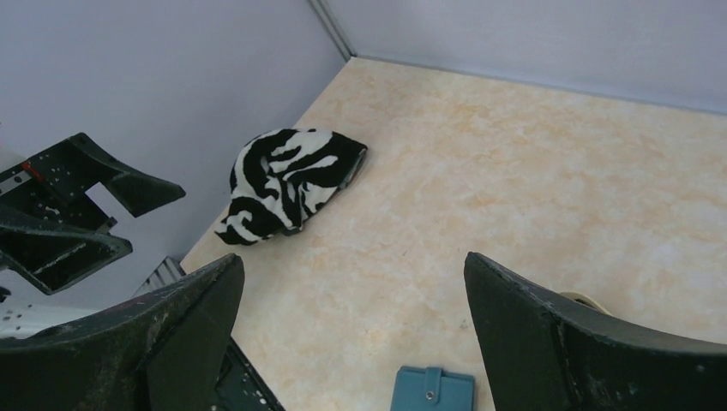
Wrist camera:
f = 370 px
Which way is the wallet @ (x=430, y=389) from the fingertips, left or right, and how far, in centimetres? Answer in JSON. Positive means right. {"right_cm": 9.1}
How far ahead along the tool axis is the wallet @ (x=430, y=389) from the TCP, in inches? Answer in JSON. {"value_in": 1.9}
